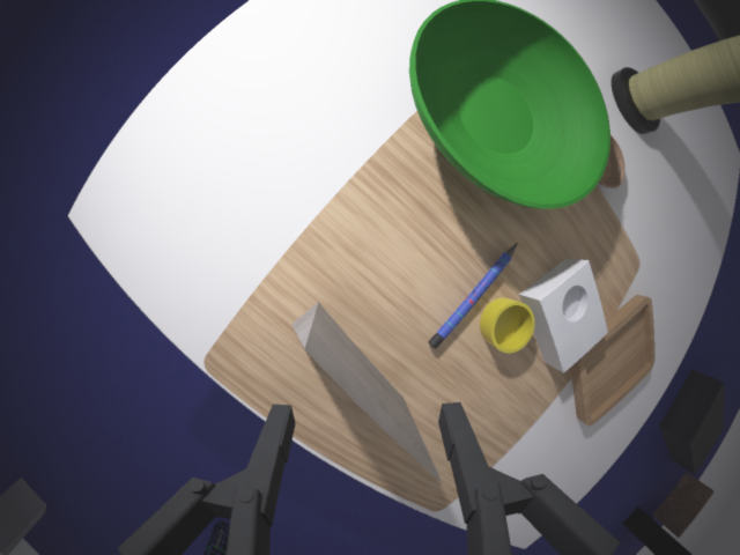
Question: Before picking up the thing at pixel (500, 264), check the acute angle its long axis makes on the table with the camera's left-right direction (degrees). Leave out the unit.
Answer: 48

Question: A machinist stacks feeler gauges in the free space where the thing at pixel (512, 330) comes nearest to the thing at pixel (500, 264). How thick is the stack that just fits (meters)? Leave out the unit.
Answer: 0.013

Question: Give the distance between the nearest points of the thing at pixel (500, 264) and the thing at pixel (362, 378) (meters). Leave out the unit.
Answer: 0.046

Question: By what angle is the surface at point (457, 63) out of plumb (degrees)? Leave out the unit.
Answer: 60

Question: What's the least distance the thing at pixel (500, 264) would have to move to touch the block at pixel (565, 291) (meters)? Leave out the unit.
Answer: 0.031

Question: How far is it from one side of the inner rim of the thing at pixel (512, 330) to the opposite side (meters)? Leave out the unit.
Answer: 0.038

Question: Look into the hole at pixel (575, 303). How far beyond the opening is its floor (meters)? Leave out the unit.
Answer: 0.011

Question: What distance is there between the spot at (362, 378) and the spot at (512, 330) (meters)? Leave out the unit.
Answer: 0.154

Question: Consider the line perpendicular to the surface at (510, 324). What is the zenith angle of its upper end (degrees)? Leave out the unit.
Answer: 0

